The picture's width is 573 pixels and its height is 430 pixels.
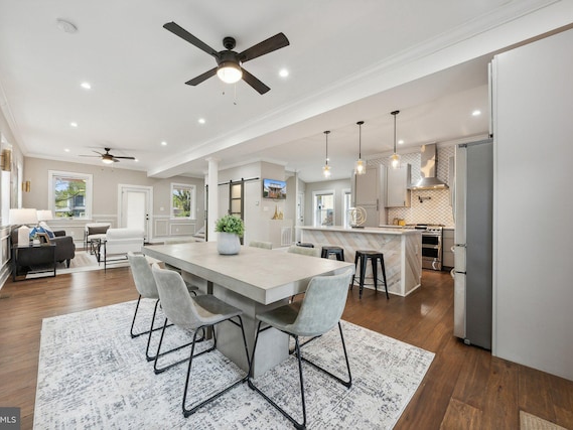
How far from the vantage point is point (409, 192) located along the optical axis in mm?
6113

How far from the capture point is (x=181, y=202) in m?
9.96

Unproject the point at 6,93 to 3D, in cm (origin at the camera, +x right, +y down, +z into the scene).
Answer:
(-403, -175, 328)

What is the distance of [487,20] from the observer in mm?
2098

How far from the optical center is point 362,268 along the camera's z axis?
367 centimetres

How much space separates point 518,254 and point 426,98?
1878 mm

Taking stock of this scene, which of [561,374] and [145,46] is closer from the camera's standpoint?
[561,374]

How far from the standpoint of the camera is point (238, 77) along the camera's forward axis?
2264 millimetres

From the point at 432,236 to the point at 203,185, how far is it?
853 centimetres

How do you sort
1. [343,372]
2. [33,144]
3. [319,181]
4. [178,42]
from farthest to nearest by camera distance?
[319,181]
[33,144]
[178,42]
[343,372]

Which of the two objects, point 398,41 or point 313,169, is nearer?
point 398,41

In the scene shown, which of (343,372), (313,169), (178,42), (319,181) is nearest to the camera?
(343,372)

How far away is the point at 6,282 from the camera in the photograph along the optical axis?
145 inches

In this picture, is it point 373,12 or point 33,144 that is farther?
point 33,144

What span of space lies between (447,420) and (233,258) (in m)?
1.73

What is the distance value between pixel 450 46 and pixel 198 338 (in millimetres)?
3502

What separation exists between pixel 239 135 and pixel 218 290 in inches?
134

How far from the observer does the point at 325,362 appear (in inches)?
77.0

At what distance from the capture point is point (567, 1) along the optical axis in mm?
1862

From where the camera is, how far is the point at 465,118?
4.28 m

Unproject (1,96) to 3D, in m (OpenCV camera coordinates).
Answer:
(-4.14, -1.72, 3.30)

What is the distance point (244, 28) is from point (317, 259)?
216 centimetres

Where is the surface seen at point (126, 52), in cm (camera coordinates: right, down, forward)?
(-169, -170, 247)
